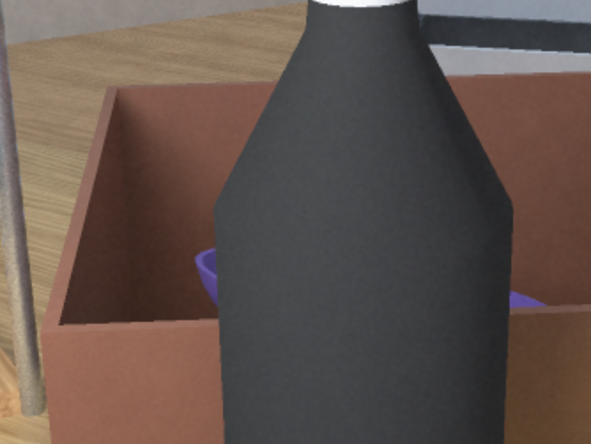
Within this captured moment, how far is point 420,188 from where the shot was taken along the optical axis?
38.1 centimetres

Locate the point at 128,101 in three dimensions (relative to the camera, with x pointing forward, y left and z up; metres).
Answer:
(0.761, 0.089, 0.064)

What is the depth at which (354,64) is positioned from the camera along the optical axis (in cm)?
38.2

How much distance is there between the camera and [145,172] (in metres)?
0.776

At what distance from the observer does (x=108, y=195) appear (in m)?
0.688

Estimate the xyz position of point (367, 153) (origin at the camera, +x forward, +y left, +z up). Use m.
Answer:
(0.379, -0.019, 0.018)

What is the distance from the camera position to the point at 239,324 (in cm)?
40.4

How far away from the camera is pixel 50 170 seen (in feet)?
3.768

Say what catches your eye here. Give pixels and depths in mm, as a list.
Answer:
- bottle (363,349): 385 mm

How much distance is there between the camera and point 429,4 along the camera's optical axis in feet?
7.723

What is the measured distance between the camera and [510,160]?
783 mm
